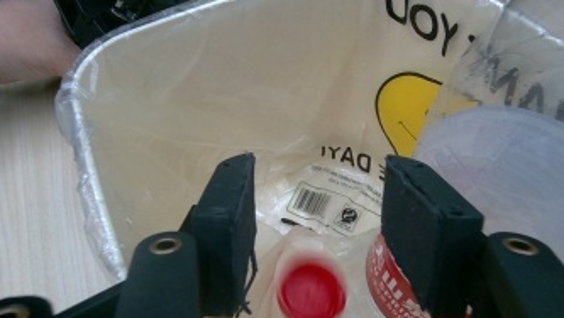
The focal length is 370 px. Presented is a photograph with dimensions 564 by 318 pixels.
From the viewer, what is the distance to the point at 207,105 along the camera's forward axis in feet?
0.574

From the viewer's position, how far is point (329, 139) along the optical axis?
0.816 ft

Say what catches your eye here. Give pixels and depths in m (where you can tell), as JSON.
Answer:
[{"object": "white bin", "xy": [88, 166], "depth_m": 0.101}, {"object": "clear plastic cup", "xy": [539, 126]}, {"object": "red cap", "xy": [312, 293], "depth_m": 0.209}]

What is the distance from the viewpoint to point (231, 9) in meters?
0.149

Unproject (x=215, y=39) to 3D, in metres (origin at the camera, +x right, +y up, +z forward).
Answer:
(-0.028, 0.050, 0.154)

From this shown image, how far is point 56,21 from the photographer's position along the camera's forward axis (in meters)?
0.251

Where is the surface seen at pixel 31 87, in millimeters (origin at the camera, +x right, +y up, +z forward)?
(-221, 64, 325)

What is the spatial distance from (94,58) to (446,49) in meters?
0.148

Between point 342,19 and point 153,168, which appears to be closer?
point 153,168

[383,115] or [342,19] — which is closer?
[342,19]

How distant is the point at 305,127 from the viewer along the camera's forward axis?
23.2 cm

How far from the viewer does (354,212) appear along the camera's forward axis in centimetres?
24.2

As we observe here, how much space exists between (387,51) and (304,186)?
4.10 inches

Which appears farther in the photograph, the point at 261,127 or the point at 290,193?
the point at 290,193

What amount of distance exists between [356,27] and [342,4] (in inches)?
0.72

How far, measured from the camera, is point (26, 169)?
276 mm

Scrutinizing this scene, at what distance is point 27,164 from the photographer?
0.913 ft

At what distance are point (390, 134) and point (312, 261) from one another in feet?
0.302
